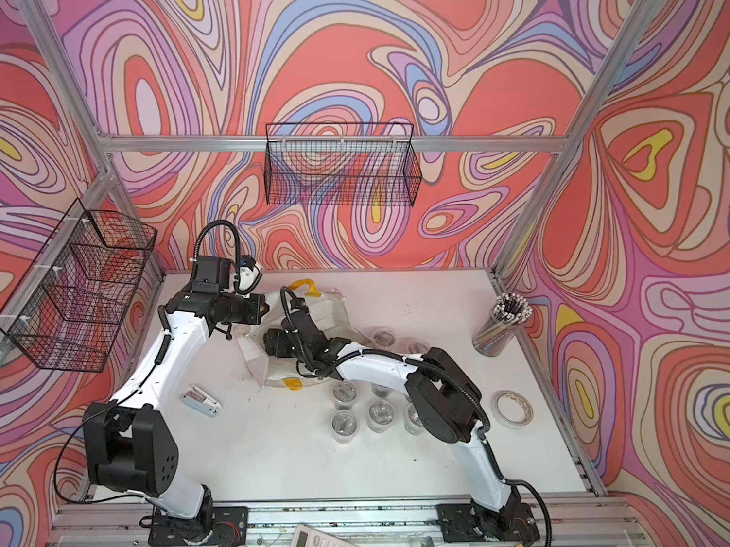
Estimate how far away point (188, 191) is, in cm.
102.8
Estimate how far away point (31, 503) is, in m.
0.699
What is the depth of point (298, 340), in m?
0.734
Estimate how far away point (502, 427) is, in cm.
88.2
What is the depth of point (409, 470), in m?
0.828
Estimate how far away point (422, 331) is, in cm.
106.7
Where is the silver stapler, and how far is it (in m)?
(198, 400), 0.905 m
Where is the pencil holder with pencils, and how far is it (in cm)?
(509, 309), 92.4 cm
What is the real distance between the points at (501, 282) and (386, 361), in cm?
84.3
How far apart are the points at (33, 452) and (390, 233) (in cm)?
106.0
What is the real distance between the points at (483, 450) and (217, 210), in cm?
92.2
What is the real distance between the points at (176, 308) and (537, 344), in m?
1.033
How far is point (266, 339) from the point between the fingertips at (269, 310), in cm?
7.1
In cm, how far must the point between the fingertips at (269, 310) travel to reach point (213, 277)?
22.3
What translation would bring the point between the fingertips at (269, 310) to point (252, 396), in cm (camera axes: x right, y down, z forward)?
-5.5, 22.6, 9.1
